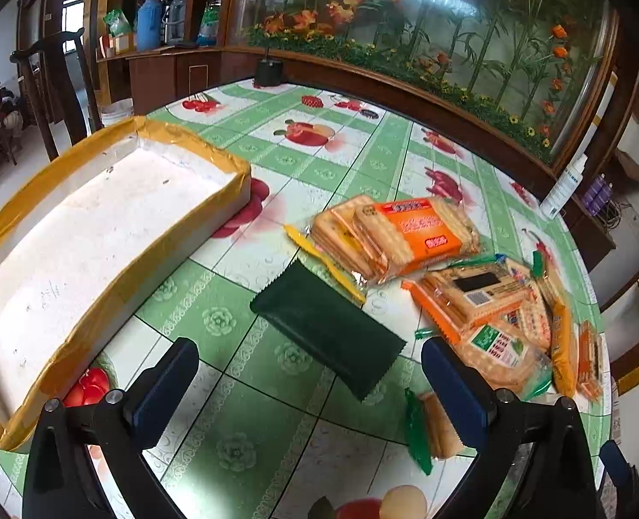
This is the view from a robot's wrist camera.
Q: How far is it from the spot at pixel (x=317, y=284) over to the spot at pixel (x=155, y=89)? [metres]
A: 1.548 m
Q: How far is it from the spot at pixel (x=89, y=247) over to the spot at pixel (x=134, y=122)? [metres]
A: 0.155 m
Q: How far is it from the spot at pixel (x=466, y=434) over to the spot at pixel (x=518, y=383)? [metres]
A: 0.109 m
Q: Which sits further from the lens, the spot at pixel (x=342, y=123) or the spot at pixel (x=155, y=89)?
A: the spot at pixel (x=155, y=89)
